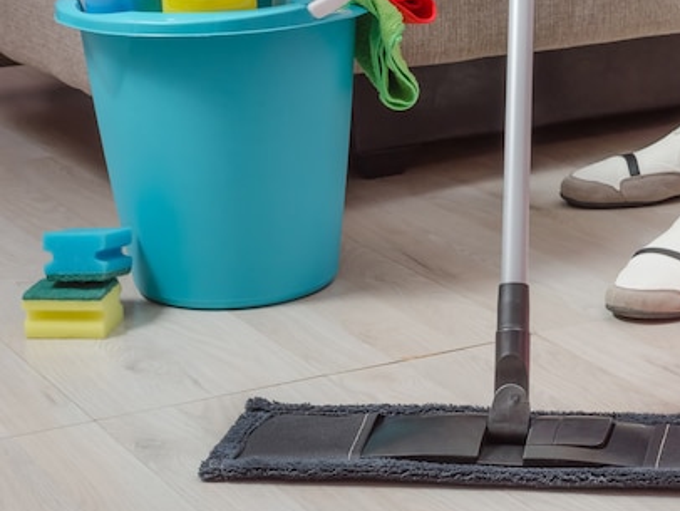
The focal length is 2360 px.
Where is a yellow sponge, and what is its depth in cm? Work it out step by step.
Pixel: (74, 314)
Opposite edges: (25, 320), (123, 309)
Apparent size = √((123 - 25)² + (320 - 309)²) = 99 px
True size ≈ 8.5 cm
Distance from the camera = focal length · true size / apparent size = 2360 · 8.5 / 99 = 202.6 cm
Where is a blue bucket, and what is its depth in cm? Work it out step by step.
Pixel: (223, 146)
Opposite edges: (186, 15), (270, 304)
Apparent size = √((270 - 186)² + (304 - 15)²) = 301 px
True size ≈ 26.3 cm
Distance from the camera = focal length · true size / apparent size = 2360 · 26.3 / 301 = 206.2 cm
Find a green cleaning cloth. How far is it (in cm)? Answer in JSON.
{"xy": [384, 51], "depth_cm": 211.7}
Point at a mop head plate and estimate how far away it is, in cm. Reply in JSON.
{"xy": [511, 464], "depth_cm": 176.5}
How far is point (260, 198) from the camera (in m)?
2.082
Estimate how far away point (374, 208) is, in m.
2.423
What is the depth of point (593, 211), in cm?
240.9
